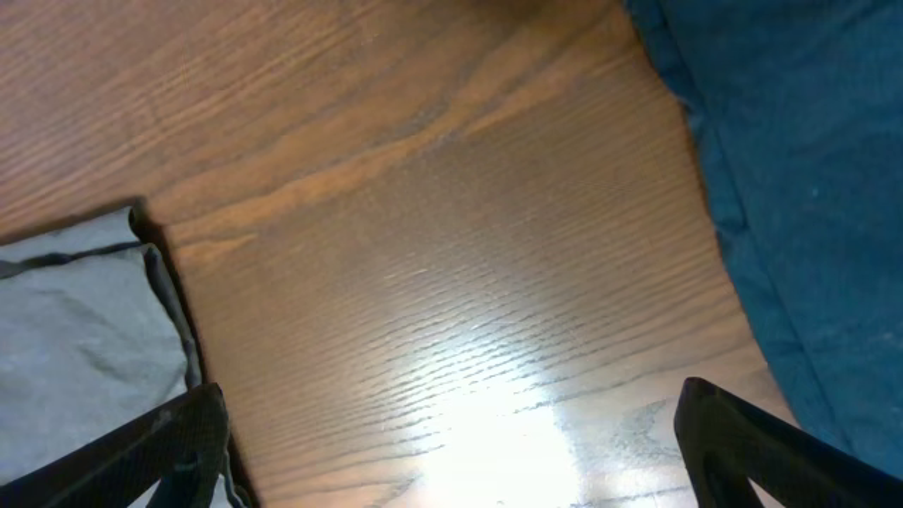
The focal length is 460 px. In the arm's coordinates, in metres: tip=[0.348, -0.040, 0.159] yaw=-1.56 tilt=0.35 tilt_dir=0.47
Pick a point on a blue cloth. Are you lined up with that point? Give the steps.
Blue cloth: at (779, 68)
Going straight down, the gripper lands at: (497, 278)
Gap right in the picture ≈ 0.130 m
Gap up in the picture ≈ 0.107 m
Picture right, in the arm's axes = (cos(yaw), sin(yaw)) = (cos(-1.56), sin(-1.56)) = (0.011, -1.000)
Picture up, in the arm's axes = (-sin(yaw), cos(yaw)) = (1.000, 0.011)
Move = gap right × picture right + gap up × picture up = 0.130 × (0.011, -1.000) + 0.107 × (1.000, 0.011) = (0.108, -0.129) m
Target = tip + move = (0.348, -0.040) + (0.108, -0.129) = (0.456, -0.169) m
Distance to move = √(0.108² + (-0.129)²) = 0.168 m
Lined up (within 0.02 m)? 0.168 ≥ 0.02, so no
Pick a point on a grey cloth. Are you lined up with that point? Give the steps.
Grey cloth: at (99, 353)
Going straight down, the gripper lands at: (497, 278)
Gap right in the picture ≈ -0.275 m
Gap up in the picture ≈ -0.062 m
Picture right, in the arm's axes = (cos(yaw), sin(yaw)) = (cos(-1.56), sin(-1.56)) = (0.011, -1.000)
Picture up, in the arm's axes = (-sin(yaw), cos(yaw)) = (1.000, 0.011)
Move = gap right × picture right + gap up × picture up = -0.275 × (0.011, -1.000) + (-0.062) × (1.000, 0.011) = (-0.065, 0.274) m
Target = tip + move = (0.348, -0.040) + (-0.065, 0.274) = (0.283, 0.234) m
Distance to move = √((-0.065)² + 0.274²) = 0.282 m
Lined up (within 0.02 m)? 0.282 ≥ 0.02, so no
